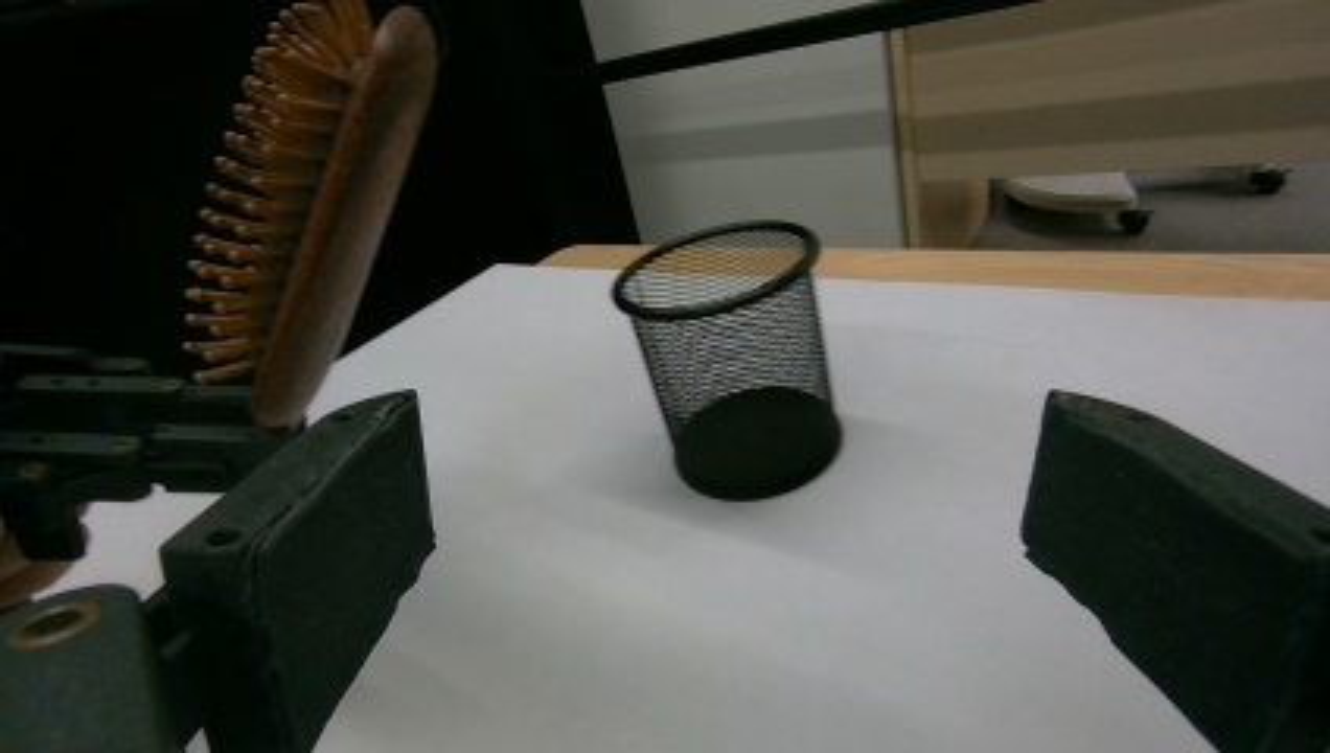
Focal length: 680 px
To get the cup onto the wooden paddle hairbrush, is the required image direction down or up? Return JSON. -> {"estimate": "up"}
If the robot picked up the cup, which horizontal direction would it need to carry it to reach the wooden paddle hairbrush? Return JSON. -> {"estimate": "left"}
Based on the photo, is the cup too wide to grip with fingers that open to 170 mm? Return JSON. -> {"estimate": false}
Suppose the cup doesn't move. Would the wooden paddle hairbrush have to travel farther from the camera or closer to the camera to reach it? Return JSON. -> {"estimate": "farther"}
